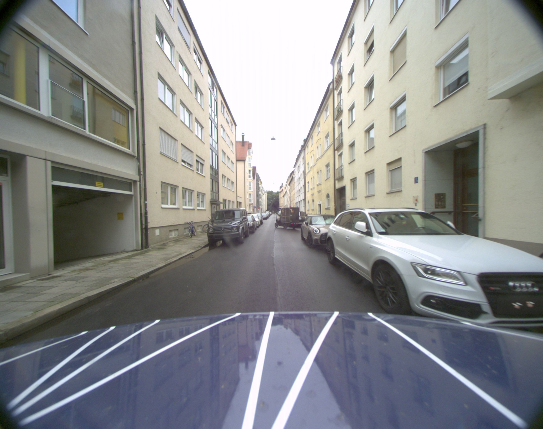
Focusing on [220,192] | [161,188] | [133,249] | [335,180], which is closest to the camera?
[133,249]

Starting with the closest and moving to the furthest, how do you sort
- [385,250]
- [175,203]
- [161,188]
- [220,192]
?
1. [385,250]
2. [161,188]
3. [175,203]
4. [220,192]

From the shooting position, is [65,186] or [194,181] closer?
[65,186]

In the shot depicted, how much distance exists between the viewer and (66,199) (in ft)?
21.1

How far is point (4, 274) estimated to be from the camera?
4299 millimetres

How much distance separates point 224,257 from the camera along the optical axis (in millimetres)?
7507

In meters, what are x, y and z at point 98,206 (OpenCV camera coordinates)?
(-7.16, -0.40, 7.86)

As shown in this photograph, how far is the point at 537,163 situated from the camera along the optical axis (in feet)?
13.9

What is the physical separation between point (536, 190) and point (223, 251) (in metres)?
9.70

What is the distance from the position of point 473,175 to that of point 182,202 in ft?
44.8

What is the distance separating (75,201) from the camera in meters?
6.90

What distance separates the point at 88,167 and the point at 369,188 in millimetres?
13366

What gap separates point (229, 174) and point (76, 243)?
693 inches

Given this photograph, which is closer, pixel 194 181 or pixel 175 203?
pixel 175 203

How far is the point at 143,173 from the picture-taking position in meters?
8.30

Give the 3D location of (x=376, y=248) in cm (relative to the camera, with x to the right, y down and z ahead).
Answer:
(180, 54, 329)

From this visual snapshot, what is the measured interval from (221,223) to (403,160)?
945cm

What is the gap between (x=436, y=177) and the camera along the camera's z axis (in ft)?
23.7

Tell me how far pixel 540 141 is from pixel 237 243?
10.1m

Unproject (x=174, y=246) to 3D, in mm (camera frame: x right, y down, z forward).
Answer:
(-5132, 1541, 10003)

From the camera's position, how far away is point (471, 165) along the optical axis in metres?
7.16

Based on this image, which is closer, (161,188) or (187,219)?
(161,188)

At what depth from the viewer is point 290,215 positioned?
16784mm
